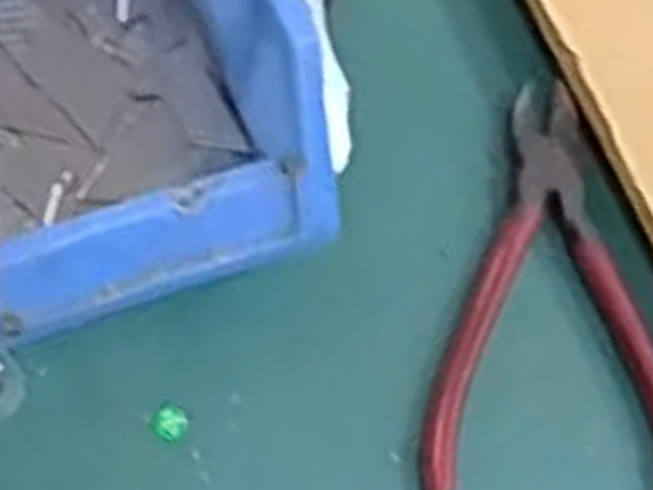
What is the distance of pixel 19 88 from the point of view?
44.3 centimetres

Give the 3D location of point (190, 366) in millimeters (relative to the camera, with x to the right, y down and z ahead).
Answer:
(-41, 37, 425)

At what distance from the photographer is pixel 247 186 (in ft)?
1.33

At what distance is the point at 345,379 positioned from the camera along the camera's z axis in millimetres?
434

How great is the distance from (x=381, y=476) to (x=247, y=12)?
0.469ft

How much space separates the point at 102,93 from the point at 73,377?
0.09 meters

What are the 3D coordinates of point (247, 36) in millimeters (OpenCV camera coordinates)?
(-23, -61, 415)

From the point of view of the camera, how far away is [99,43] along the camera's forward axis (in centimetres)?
45.4

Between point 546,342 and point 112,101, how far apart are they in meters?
0.15

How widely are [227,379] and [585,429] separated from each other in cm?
11.0

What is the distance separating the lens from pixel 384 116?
46.5 centimetres

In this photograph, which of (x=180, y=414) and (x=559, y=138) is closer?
(x=180, y=414)

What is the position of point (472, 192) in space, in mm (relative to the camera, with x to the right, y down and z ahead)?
(46, -17, 460)

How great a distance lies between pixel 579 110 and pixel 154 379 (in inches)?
6.40

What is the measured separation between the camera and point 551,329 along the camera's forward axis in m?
0.45

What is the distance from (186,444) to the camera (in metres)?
0.42

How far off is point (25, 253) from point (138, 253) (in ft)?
0.11

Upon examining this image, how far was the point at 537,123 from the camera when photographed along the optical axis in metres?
0.47

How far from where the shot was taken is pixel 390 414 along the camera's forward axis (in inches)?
17.00
